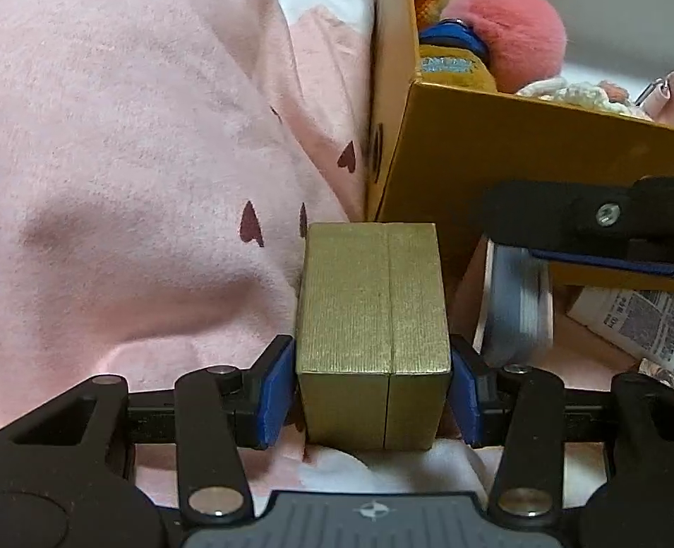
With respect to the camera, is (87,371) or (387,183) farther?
(387,183)

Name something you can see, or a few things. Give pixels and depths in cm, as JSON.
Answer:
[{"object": "printed leaflet", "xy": [660, 330], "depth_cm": 25.3}, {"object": "pink duvet", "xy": [88, 69], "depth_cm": 14.2}, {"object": "thin silver case", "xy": [515, 309], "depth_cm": 15.5}, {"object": "small gold box", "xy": [374, 316], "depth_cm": 14.1}, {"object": "mustard cardboard container", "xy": [512, 147], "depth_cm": 17.3}]

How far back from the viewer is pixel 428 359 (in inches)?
5.19

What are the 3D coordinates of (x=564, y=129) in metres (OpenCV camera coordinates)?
(0.077, -0.048, 0.163)

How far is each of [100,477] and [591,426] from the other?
0.085m

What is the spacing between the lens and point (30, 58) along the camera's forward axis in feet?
0.436

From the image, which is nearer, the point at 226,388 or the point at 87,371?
the point at 226,388

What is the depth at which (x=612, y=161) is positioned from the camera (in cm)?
17.3

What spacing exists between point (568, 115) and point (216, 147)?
0.385 feet

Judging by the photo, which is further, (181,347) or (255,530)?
(181,347)

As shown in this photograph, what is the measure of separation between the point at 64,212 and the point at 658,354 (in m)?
0.283

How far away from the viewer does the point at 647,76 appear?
1.136 feet

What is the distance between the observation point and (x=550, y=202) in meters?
0.118

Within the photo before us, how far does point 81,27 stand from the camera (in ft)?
0.474

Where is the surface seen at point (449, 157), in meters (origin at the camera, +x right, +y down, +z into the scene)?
(0.040, -0.041, 0.180)

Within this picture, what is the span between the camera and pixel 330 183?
249 mm

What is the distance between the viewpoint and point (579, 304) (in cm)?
26.2

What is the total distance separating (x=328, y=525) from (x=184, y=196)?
114 mm
